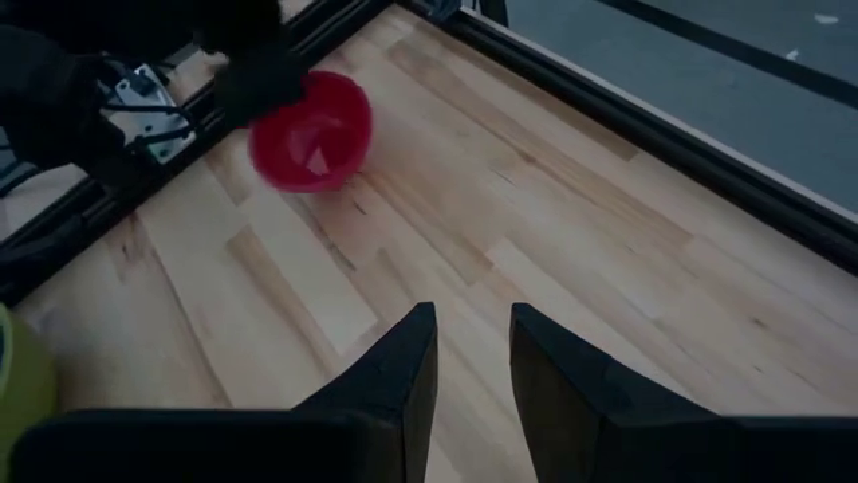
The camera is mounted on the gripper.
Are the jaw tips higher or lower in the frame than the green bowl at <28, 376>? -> In the frame, the jaw tips appear higher than the green bowl at <28, 376>.
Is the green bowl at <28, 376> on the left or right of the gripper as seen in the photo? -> Left, that's it.
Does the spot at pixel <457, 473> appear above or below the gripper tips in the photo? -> In the photo, the spot at pixel <457, 473> is below the gripper tips.
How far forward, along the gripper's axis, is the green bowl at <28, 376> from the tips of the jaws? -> 190 millimetres along the approach axis.
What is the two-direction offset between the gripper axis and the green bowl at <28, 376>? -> Move 334 millimetres left and 165 millimetres down.
